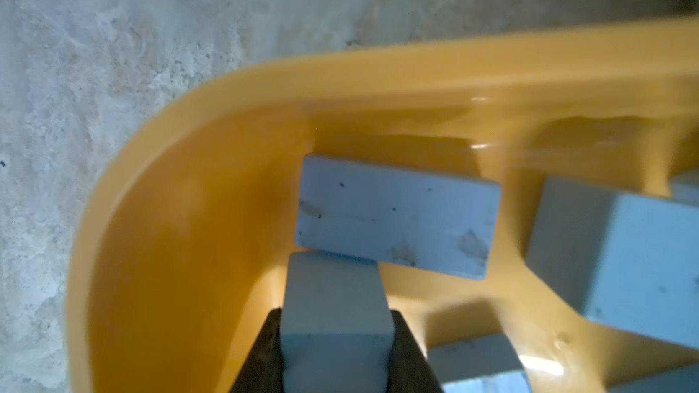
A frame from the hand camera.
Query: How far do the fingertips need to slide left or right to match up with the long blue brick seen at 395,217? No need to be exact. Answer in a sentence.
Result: Laterally, the long blue brick seen at 395,217 lies away from the gripper tips by 2 cm to the right.
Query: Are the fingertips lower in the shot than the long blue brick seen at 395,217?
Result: Yes.
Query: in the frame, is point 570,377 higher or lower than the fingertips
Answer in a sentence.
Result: Point 570,377 is lower in the frame.
